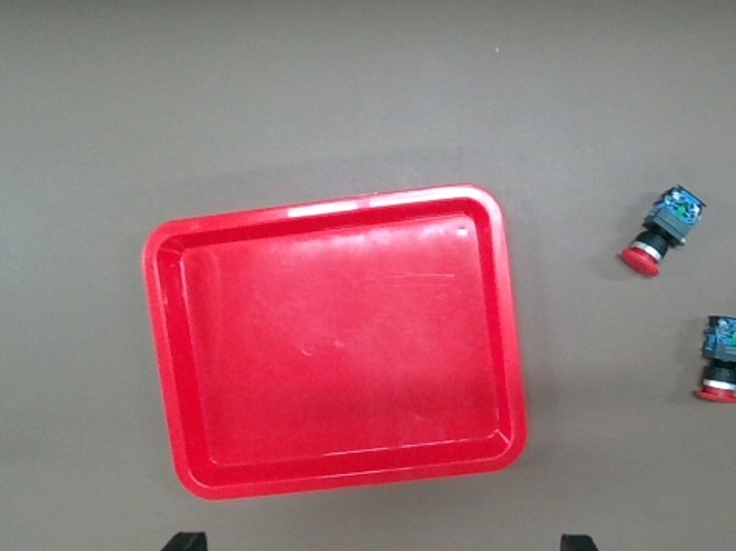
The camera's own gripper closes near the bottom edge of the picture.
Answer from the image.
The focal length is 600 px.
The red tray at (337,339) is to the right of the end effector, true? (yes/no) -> no
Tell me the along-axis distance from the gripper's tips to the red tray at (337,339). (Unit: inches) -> approx. 16.2in
